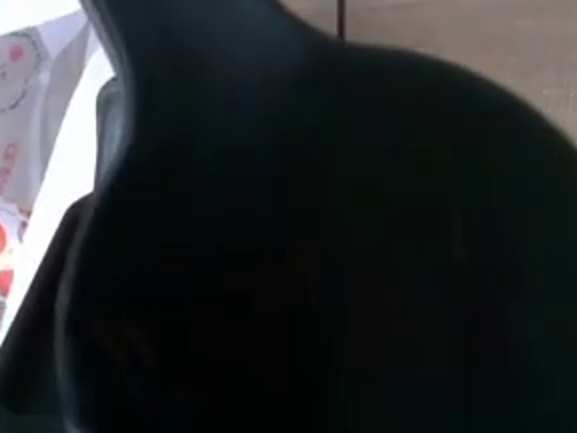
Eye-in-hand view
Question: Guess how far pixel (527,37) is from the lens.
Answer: It's about 38.7 cm away.

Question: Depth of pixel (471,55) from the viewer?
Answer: 39.4 cm or so.

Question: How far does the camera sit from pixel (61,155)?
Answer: Estimated at 35.0 cm.

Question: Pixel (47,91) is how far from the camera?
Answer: Roughly 46.0 cm from the viewpoint.

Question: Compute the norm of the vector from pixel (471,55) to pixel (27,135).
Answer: I get 30.0 cm.

